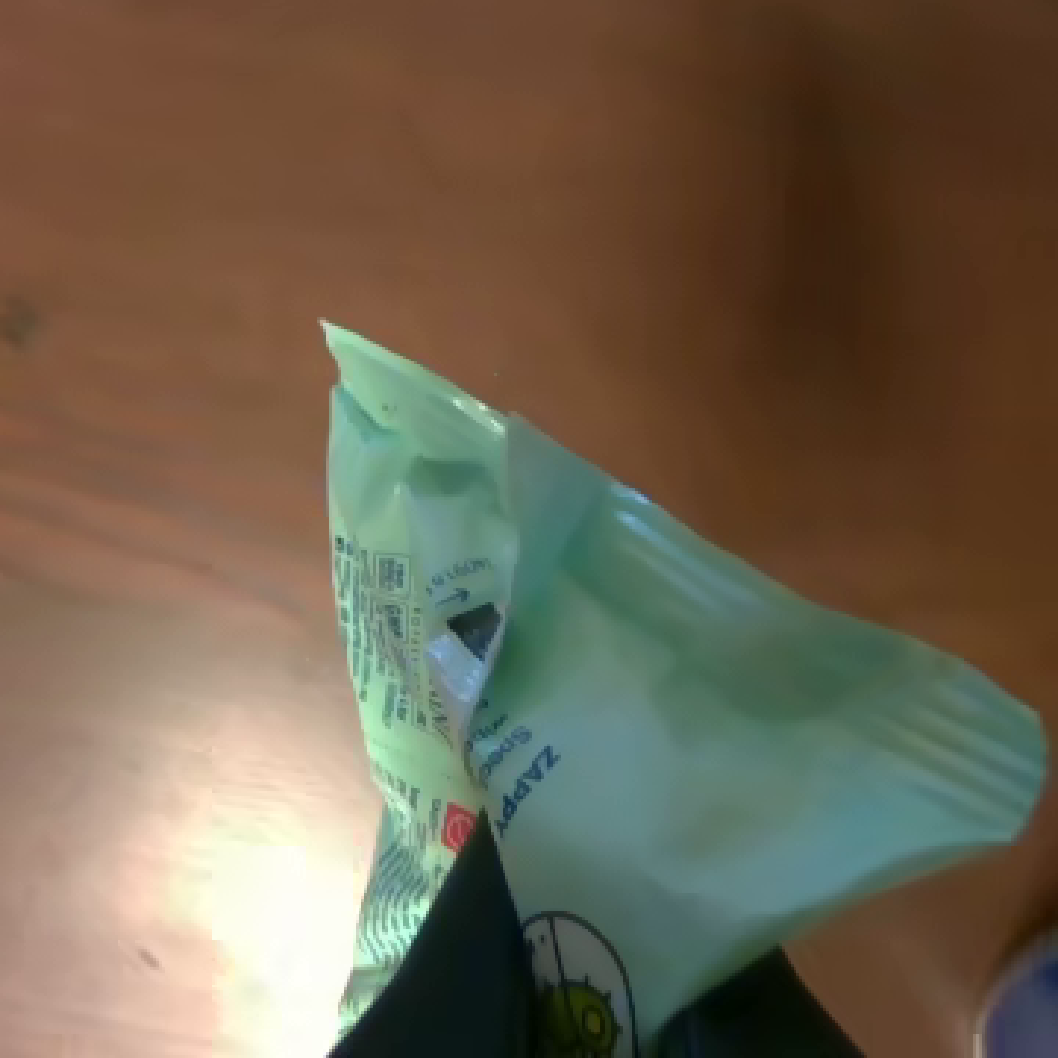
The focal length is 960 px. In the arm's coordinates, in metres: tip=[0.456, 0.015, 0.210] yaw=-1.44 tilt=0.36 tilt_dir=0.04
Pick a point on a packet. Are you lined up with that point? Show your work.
Packet: at (659, 692)
Spot straight below the gripper: (576, 874)
Error right in the image ≈ 0.007 m
Error up in the image ≈ 0.021 m
Image right, in the arm's axes = (cos(yaw), sin(yaw)) = (cos(-1.44), sin(-1.44)) = (0.130, -0.991)
Image up, in the arm's axes = (-sin(yaw), cos(yaw)) = (0.991, 0.130)
Move = error right × image right + error up × image up = 0.007 × (0.130, -0.991) + 0.021 × (0.991, 0.130) = (0.022, -0.004) m
New position = tip + move = (0.456, 0.015) + (0.022, -0.004) = (0.478, 0.011) m
Distance to move = √(0.022² + (-0.004)²) = 0.022 m
Lined up (within 0.02 m)? 0.022 ≥ 0.02, so no
